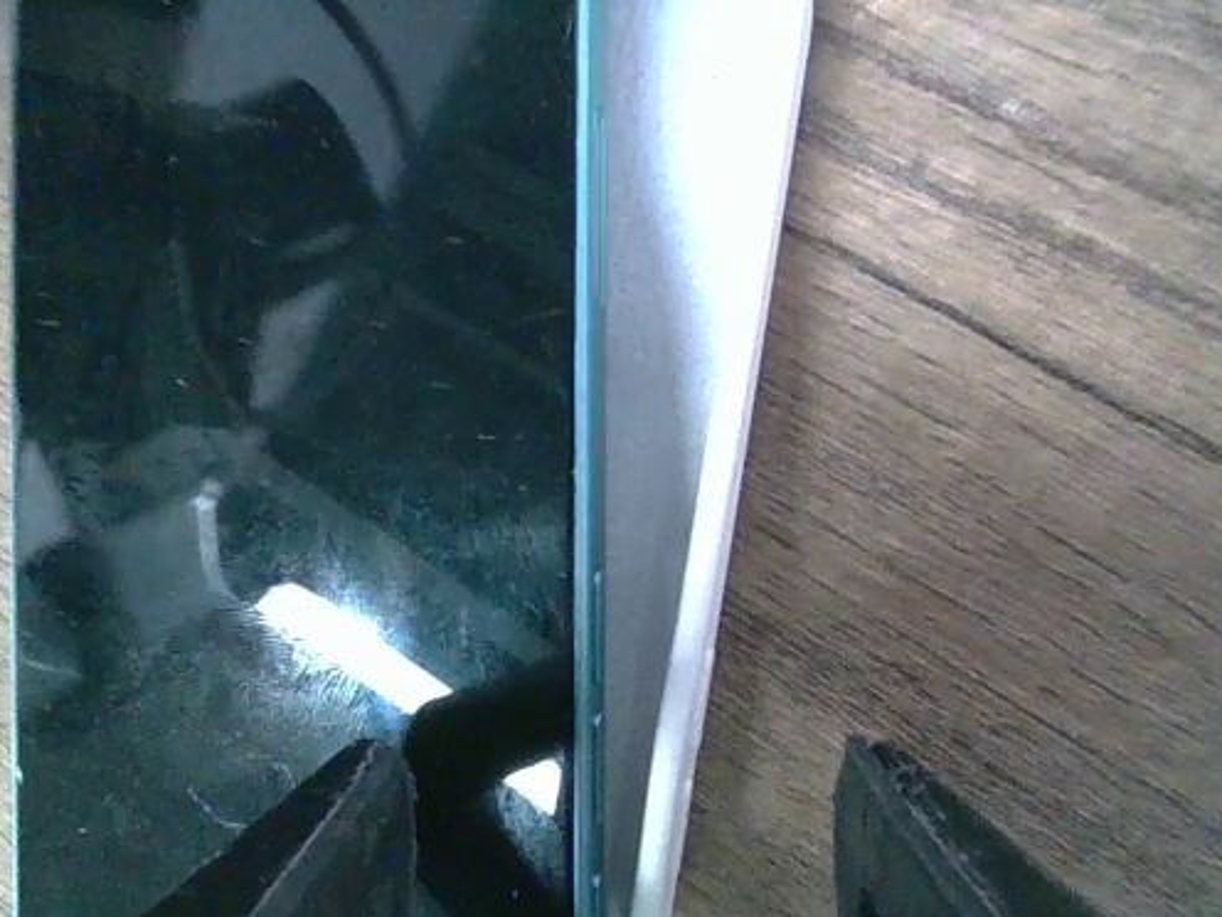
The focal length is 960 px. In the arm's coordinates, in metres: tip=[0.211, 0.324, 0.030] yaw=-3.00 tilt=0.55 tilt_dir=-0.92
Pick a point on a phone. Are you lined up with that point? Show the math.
Phone: pixel (309, 427)
Where the gripper would land: (659, 762)
Error right in the image ≈ -0.033 m
Error up in the image ≈ 0.038 m
Image right, in the arm's axes = (cos(yaw), sin(yaw)) = (cos(-3.00), sin(-3.00)) = (-0.990, -0.141)
Image up, in the arm's axes = (-sin(yaw), cos(yaw)) = (0.141, -0.990)
Move = error right × image right + error up × image up = -0.033 × (-0.990, -0.141) + 0.038 × (0.141, -0.990) = (0.038, -0.033) m
Goal = tip + move = (0.211, 0.324) + (0.038, -0.033) = (0.249, 0.291) m
Length of the move = √(0.038² + (-0.033)²) = 0.050 m
Lined up (within 0.02 m)? 0.050 ≥ 0.02, so no
